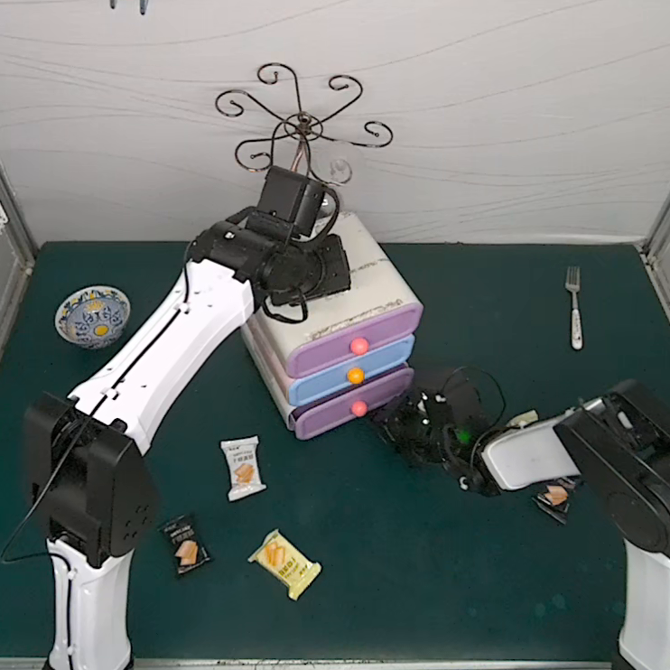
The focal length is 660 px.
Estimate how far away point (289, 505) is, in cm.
91.0
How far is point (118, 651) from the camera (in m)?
0.642
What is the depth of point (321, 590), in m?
0.845
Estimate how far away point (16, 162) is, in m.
1.102
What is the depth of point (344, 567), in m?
0.850
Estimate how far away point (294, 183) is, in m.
0.660
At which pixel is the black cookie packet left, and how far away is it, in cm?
(188, 554), 85.7 cm
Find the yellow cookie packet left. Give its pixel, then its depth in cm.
(277, 554), 85.8 cm
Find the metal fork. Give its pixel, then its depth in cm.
(573, 272), 119.8 cm
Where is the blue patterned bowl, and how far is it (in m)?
(83, 313), 1.095 m
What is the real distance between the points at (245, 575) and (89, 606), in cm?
31.2
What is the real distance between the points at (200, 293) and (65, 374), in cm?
57.5
